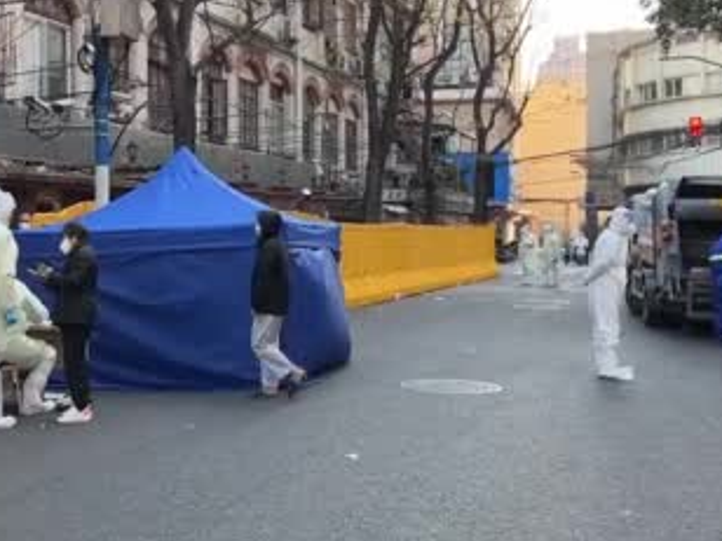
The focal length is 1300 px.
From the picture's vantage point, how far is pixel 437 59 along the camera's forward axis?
35940 mm

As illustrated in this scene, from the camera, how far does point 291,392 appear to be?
11525mm

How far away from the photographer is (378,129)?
32718 mm

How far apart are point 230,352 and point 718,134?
177 ft

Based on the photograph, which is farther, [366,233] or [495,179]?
[495,179]

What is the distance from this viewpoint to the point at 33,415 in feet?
33.8

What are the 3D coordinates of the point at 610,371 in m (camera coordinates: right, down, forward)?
(2.44, 0.99, 12.98)

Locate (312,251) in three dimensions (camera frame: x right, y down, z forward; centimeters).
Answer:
(-48, -19, 1298)

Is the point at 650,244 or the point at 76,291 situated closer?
the point at 76,291

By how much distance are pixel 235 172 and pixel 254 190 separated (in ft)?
5.99

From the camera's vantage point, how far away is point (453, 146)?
71190 millimetres

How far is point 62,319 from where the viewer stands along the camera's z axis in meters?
10.0

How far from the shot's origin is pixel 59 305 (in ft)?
33.0

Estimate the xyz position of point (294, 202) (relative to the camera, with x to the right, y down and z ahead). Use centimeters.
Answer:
(-191, -194, 3704)

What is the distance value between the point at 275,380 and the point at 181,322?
121 cm

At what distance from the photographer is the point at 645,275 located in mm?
20463

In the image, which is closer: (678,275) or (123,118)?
(678,275)

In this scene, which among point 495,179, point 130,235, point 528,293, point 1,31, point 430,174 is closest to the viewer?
point 130,235

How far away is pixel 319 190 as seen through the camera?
41.0 m

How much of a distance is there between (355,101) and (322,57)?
5.55 m

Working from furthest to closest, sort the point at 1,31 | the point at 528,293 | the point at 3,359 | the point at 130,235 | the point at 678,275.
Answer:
the point at 528,293, the point at 1,31, the point at 678,275, the point at 130,235, the point at 3,359

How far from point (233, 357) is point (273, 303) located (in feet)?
3.42

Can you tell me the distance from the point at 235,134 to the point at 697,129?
13.7m
